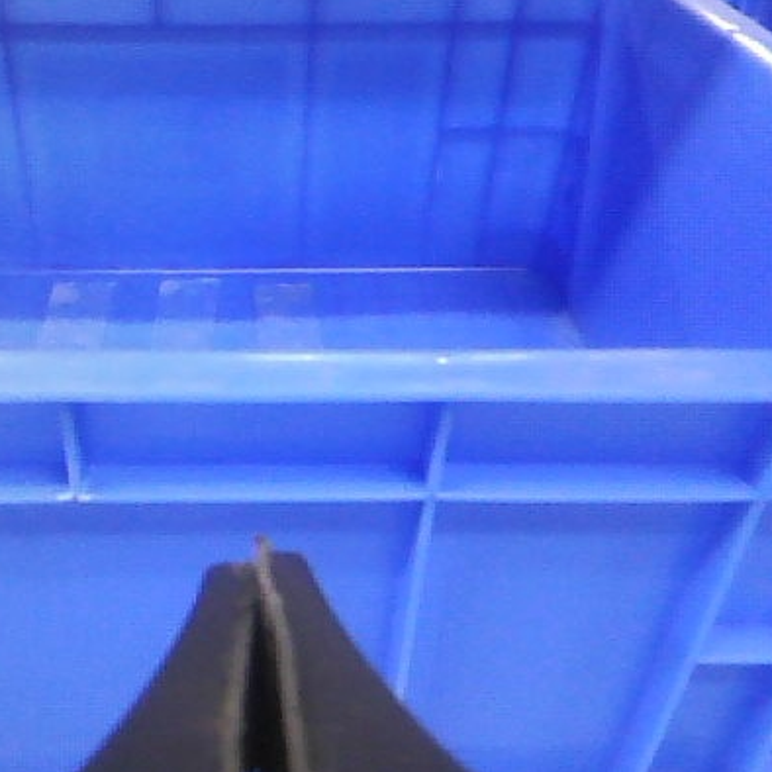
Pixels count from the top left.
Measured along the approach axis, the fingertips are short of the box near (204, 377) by 5.8 cm.
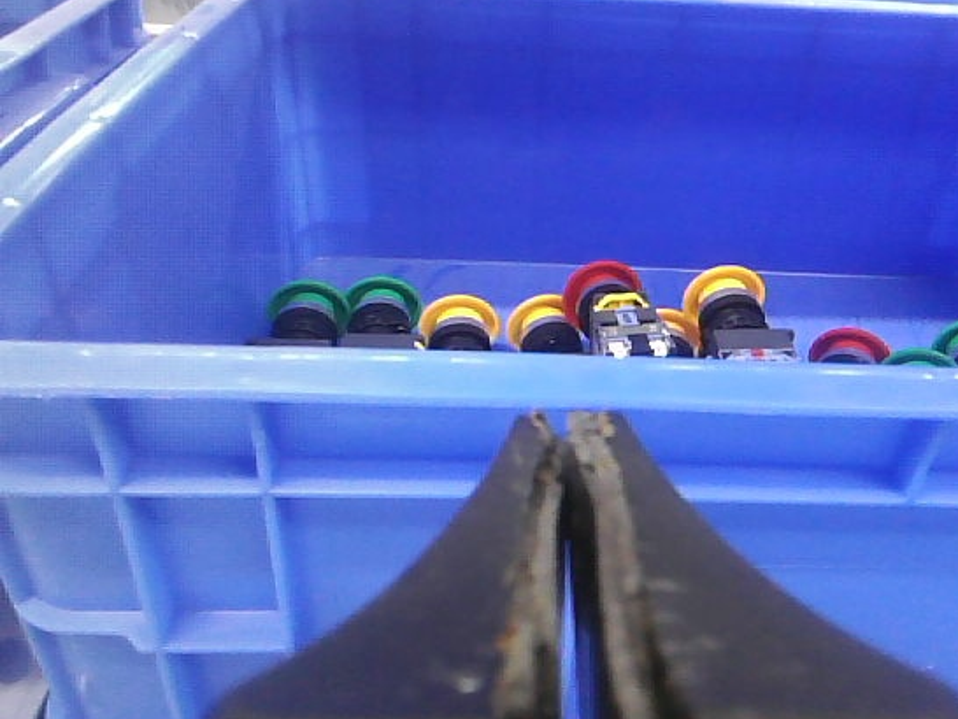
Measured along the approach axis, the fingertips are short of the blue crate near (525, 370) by 5.1 cm.
